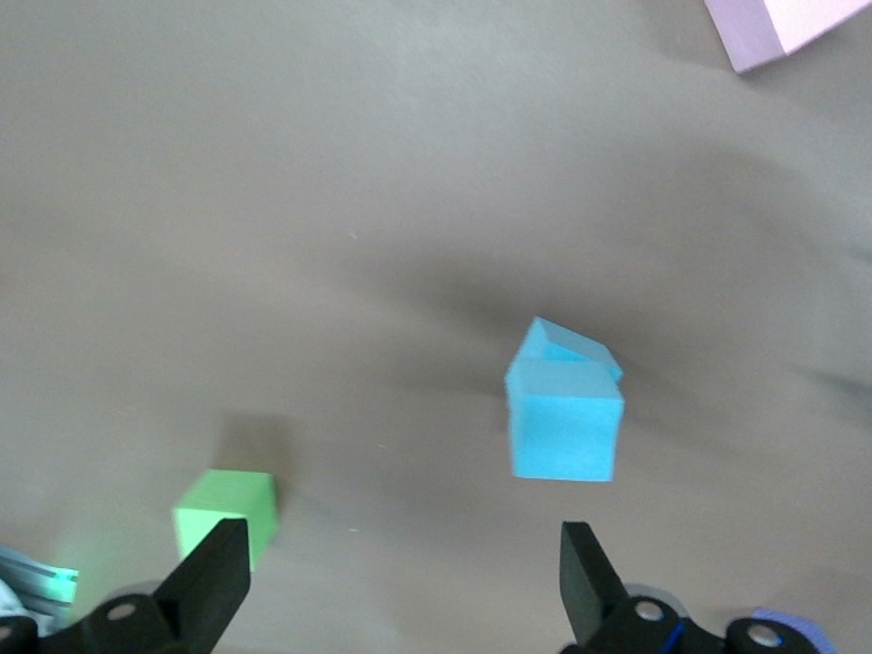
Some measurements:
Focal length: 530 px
The along-axis distance from the fingertips to the green cube works out to 28.8 centimeters.
Seen from the wrist camera, the green cube is offset from the fingertips by 18.1 centimeters left.
